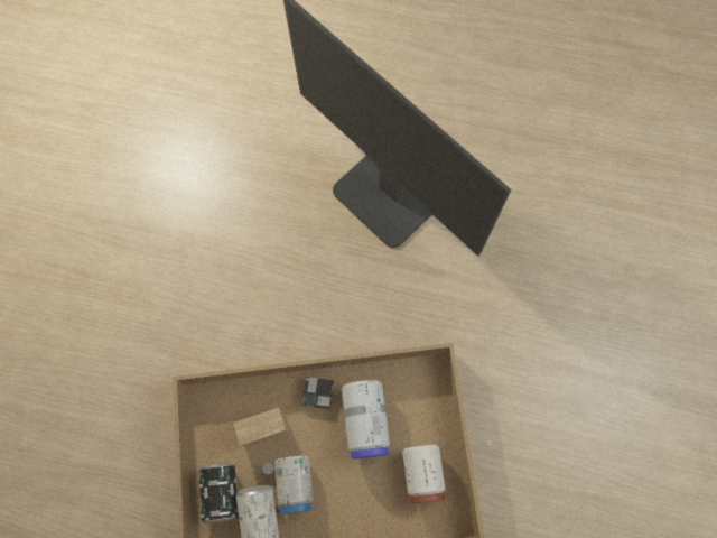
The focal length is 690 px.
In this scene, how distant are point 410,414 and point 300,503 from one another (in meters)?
0.30

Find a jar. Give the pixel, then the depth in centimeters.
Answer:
(365,419), 142.2 centimeters

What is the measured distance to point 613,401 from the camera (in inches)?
59.55

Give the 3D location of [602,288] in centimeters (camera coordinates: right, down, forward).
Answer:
(55.8, 4.5, 158.7)

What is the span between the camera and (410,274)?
160.5 cm

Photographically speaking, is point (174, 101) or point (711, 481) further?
point (174, 101)

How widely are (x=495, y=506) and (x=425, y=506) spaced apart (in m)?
0.15

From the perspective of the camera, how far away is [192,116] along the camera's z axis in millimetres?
1736

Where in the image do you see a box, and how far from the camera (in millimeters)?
[317,392], 1503 millimeters

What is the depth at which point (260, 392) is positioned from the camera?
1.53 m

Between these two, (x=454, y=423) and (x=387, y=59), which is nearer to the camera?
(x=454, y=423)

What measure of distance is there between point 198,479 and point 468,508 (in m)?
0.57

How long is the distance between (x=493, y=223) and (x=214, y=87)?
868 mm

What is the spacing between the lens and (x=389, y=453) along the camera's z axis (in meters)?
1.49

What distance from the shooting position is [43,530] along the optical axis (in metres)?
1.46

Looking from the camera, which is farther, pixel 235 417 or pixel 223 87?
pixel 223 87

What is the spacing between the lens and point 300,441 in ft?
4.91

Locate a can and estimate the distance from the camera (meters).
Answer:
(217, 493), 1.398 meters

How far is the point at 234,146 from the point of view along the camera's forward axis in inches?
67.28

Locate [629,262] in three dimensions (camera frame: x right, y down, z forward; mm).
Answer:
(626, -14, 1604)
